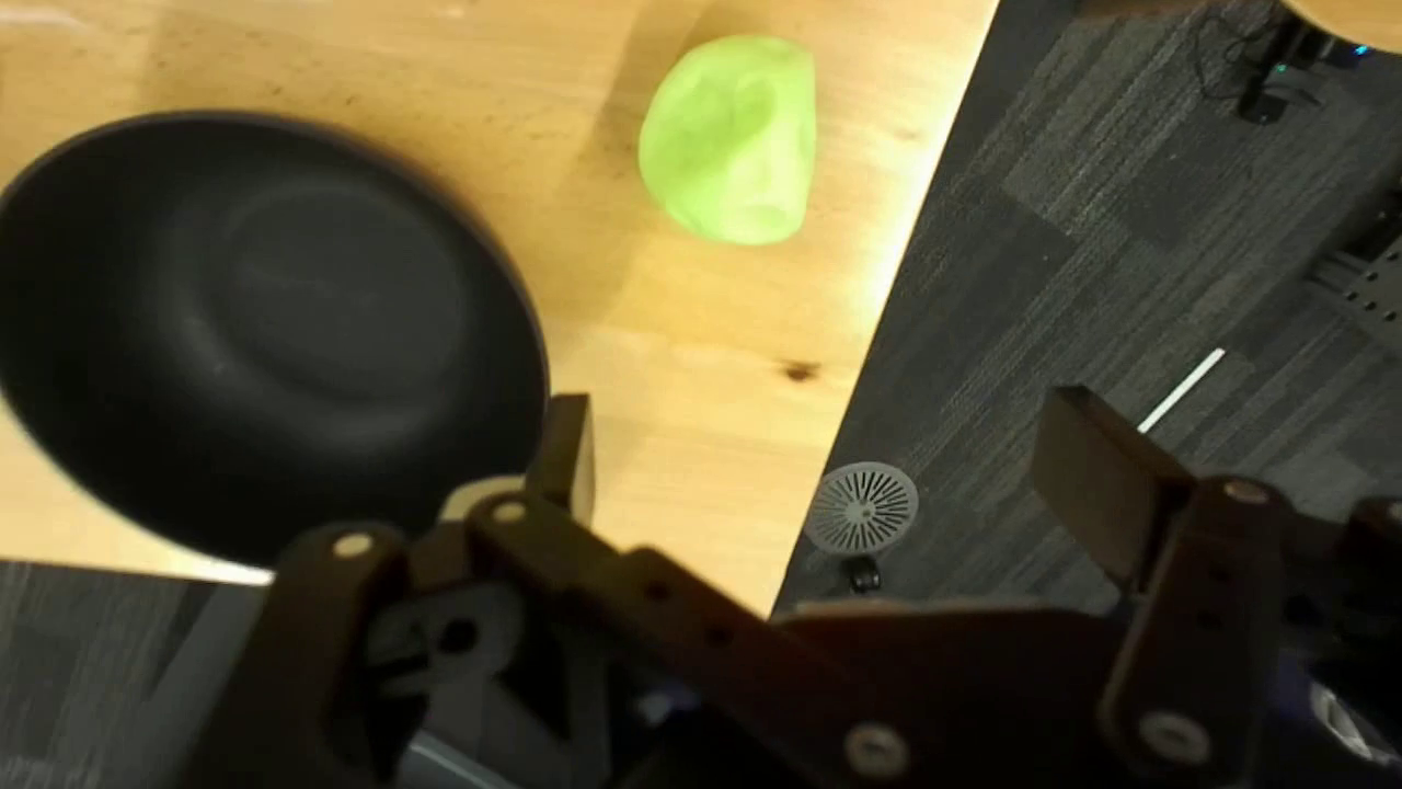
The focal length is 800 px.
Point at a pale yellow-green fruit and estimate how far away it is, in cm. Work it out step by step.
Location: (731, 143)
Edges: (640, 132), (816, 144)
Size in the image = sqrt((816 - 640)^2 + (144 - 132)^2) = 176 px
True size ≈ 5.8 cm
Depth = focal length * true size / size in the image = 800 * 5.8 / 176 = 26.4 cm
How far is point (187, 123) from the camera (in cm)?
23.6
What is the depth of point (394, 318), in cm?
31.7
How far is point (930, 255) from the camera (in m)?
1.21
